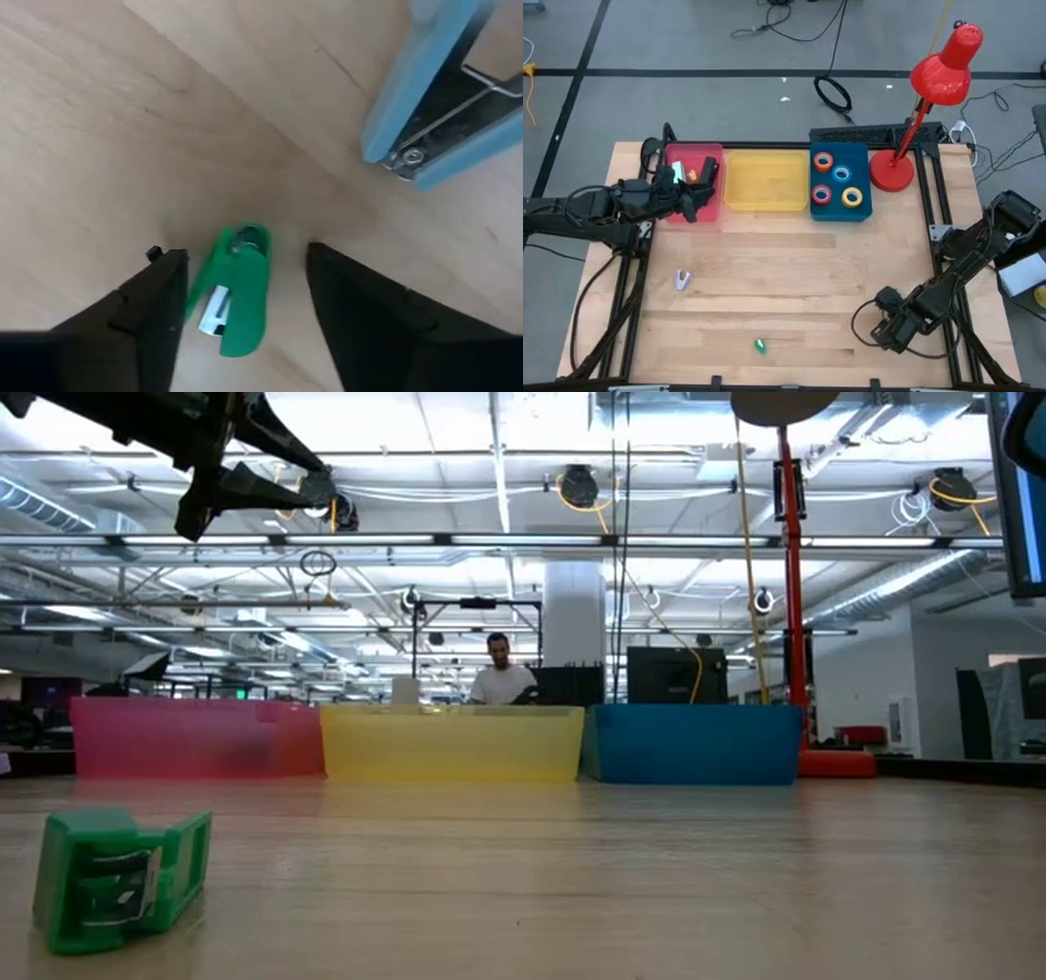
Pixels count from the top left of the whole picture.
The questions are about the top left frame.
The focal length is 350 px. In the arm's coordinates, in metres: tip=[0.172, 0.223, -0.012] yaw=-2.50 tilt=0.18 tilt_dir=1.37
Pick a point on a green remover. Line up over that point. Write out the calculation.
Green remover: at (234, 293)
Where the gripper would land: (246, 257)
Error right in the image ~ -0.003 m
Error up in the image ~ -0.006 m
Image right, in the arm's axes = (cos(yaw), sin(yaw)) = (cos(-2.50), sin(-2.50)) = (-0.801, -0.598)
Image up, in the arm's axes = (-sin(yaw), cos(yaw)) = (0.598, -0.801)
Move = error right * image right + error up * image up = -0.003 * (-0.801, -0.598) + (-0.006) * (0.598, -0.801) = (-0.001, 0.007) m
Goal = tip + move = (0.172, 0.223) + (-0.001, 0.007) = (0.171, 0.230) m
Length of the move = sqrt((-0.001)**2 + 0.007**2) = 0.007 m
Lined up already (within 0.02 m)? 0.007 < 0.02, so yes
